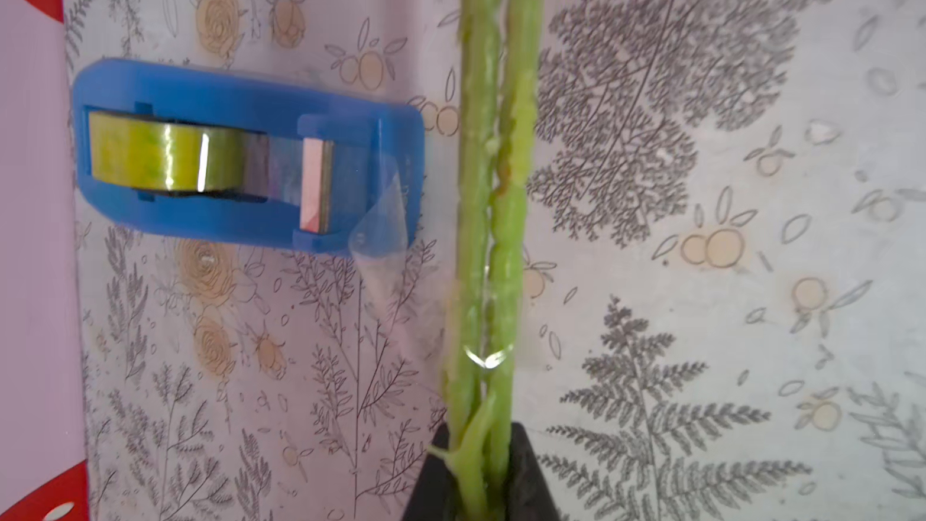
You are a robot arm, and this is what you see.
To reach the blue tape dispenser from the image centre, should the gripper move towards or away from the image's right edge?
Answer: away from
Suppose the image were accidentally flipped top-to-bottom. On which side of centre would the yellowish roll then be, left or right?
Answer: left
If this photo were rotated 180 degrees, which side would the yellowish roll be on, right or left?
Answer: right
